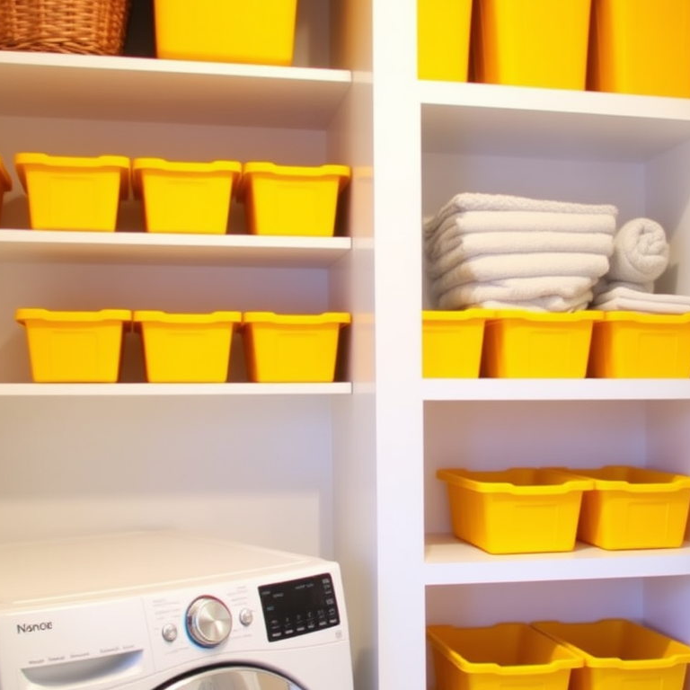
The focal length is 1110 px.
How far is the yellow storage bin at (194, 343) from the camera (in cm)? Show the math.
Edges: (133, 321), (241, 321)
Actual size ≈ 21.2 cm
Apparent size = 241 − 133 = 108 px
Depth = focal length × actual size / apparent size = 1110 × 21.2 / 108 = 217.9 cm
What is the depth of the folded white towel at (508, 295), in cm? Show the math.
Edges: (438, 297), (592, 296)
Actual size ≈ 29.7 cm
Apparent size = √((592 − 438)² + (297 − 296)²) = 154 px
Depth = focal length × actual size / apparent size = 1110 × 29.7 / 154 = 214.1 cm
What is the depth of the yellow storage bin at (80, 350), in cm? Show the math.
Edges: (15, 317), (131, 317)
Actual size ≈ 22.2 cm
Apparent size = 131 − 15 = 116 px
Depth = focal length × actual size / apparent size = 1110 × 22.2 / 116 = 212.4 cm
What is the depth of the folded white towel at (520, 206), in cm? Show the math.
Edges: (426, 220), (617, 208)
Actual size ≈ 36.7 cm
Apparent size = √((617 − 426)² + (220 − 208)²) = 191 px
Depth = focal length × actual size / apparent size = 1110 × 36.7 / 191 = 213.3 cm
